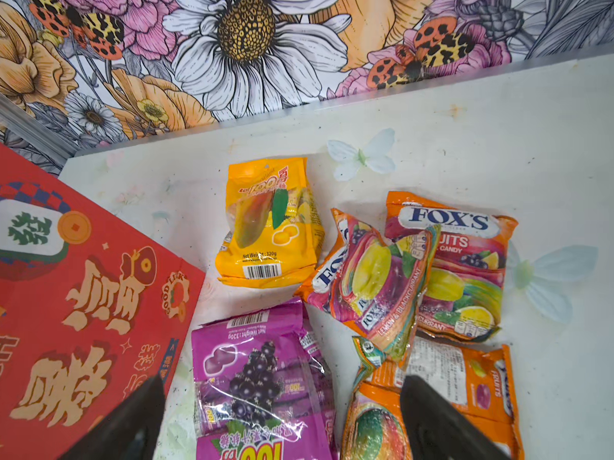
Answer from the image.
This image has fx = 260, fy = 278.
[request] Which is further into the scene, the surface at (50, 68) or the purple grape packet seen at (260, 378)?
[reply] The surface at (50, 68).
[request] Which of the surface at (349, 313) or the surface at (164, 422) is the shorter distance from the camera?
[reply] The surface at (349, 313), it seems.
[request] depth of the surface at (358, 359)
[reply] 294 millimeters from the camera.
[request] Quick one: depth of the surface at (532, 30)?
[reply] 413 millimeters or so.
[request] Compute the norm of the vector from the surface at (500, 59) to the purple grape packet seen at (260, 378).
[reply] The distance is about 557 millimeters.
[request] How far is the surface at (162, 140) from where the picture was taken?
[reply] That's 572 millimeters.
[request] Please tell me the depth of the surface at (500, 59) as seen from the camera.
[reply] Roughly 449 millimeters.
